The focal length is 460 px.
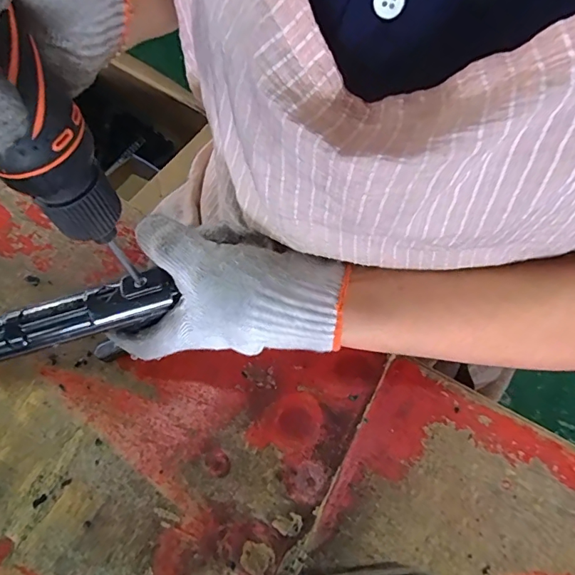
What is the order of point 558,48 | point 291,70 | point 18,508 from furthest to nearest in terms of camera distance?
1. point 18,508
2. point 291,70
3. point 558,48

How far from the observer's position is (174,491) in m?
0.298

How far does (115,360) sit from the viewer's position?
0.327 metres

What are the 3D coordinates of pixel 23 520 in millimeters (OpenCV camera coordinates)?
(-170, 151, 281)

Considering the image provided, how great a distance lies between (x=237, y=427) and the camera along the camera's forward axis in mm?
319

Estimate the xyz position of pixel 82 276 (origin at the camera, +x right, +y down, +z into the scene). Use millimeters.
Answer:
(-161, -9, 351)

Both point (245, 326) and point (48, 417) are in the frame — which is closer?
point (245, 326)

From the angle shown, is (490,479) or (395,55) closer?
(395,55)

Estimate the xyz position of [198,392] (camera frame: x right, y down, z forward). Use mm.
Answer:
(-65, 77, 327)

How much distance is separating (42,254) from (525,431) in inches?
15.19

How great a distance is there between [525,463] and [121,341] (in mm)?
289

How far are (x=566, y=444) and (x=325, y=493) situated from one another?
177 millimetres

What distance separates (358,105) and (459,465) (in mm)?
259

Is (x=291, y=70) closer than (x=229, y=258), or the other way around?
(x=291, y=70)

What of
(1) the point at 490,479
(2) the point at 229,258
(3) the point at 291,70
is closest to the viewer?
(3) the point at 291,70

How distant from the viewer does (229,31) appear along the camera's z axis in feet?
0.563

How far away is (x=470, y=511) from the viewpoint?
1.030 ft

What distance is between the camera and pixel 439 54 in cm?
17.0

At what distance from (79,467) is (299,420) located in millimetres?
154

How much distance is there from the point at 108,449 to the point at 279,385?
0.127 m

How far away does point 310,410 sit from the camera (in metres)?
0.330

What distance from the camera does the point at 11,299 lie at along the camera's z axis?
0.337m

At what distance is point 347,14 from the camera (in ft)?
0.582
